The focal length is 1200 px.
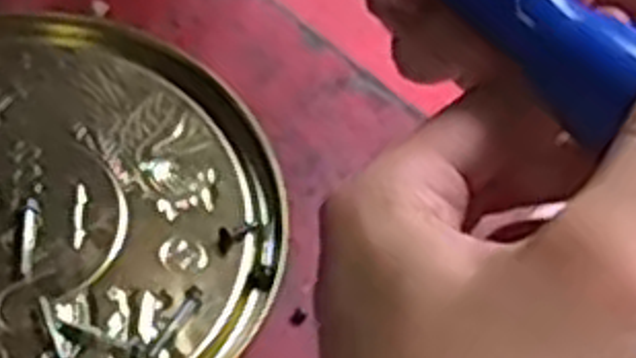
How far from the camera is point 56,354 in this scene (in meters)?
0.55

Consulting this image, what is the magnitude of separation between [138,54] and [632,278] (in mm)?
488

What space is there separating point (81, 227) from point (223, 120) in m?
0.10

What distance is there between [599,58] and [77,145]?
1.331ft

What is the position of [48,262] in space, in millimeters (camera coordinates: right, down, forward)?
(-131, 41, 578)

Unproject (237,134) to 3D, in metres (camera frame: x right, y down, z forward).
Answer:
(-0.043, -0.024, 0.637)

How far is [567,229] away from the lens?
0.21 meters

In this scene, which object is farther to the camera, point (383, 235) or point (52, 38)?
point (52, 38)

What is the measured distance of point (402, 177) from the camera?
253 millimetres

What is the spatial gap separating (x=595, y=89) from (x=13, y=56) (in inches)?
17.72

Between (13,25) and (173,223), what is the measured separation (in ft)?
0.52

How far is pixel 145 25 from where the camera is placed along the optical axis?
688 millimetres

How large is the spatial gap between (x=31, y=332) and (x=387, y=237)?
0.35 meters

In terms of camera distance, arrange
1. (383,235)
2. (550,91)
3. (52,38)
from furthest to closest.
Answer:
(52,38) → (550,91) → (383,235)

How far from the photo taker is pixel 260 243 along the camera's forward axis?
0.60 metres

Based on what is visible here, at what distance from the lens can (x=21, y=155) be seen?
2.001 ft

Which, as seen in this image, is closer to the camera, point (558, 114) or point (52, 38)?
point (558, 114)

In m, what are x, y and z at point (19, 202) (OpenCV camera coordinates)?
(-0.150, 0.012, 0.594)

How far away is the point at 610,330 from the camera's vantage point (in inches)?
7.95

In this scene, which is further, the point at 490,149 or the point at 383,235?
the point at 490,149

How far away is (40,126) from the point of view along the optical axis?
2.046 feet

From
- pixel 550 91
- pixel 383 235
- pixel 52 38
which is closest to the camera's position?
pixel 383 235

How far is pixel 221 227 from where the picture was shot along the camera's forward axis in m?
0.60
